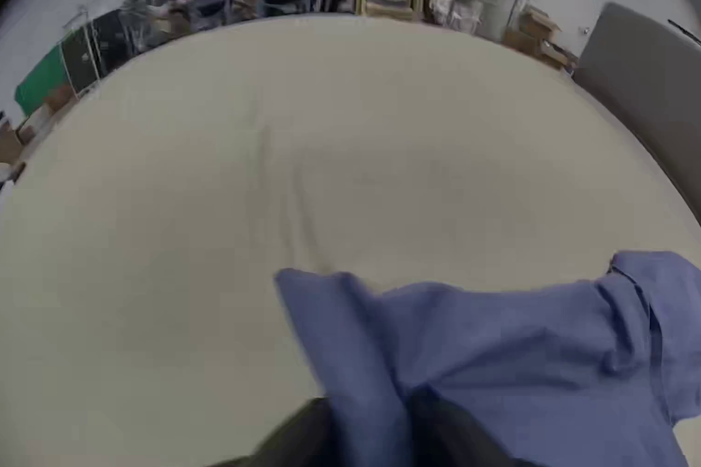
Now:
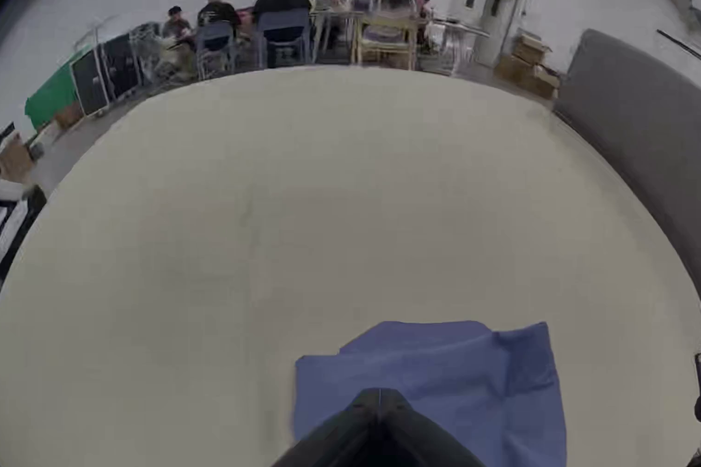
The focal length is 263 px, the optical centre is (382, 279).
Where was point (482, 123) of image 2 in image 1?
[510, 74]
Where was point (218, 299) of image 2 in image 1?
[202, 230]
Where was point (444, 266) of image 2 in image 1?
[514, 197]
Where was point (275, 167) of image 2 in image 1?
[286, 88]
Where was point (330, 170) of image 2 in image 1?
[356, 91]
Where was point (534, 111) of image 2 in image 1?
[554, 75]
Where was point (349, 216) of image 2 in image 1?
[388, 133]
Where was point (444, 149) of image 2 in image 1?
[480, 88]
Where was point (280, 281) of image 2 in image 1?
[297, 202]
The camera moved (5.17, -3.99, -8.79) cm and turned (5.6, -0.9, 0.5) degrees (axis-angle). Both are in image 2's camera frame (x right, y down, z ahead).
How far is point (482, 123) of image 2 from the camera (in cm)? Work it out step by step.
Same point in image 1: (510, 74)
Lens distortion: too large to triangulate
Depth ≈ 60.7 cm
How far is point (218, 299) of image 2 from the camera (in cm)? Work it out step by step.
Same point in image 1: (202, 230)
Lens distortion: too large to triangulate
Depth ≈ 25.2 cm
